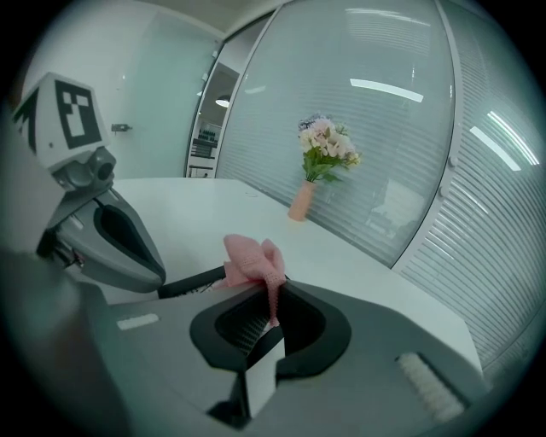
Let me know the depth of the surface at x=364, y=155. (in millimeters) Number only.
330
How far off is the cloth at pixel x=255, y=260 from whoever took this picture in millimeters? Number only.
111
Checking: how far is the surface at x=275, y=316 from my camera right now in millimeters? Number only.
98
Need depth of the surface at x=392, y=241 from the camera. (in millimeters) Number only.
306
